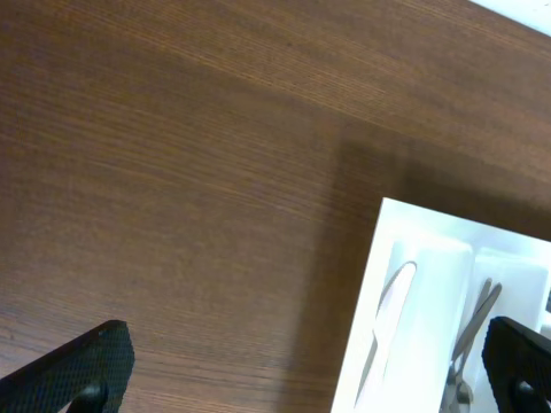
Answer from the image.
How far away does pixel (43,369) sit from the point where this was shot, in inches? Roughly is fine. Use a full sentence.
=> Pixel (43,369) sits 3 in from the camera.
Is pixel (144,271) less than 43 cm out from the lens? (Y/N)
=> Y
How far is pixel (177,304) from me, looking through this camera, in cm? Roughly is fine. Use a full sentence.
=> Along the camera's viewing axis, pixel (177,304) is 33 cm out.
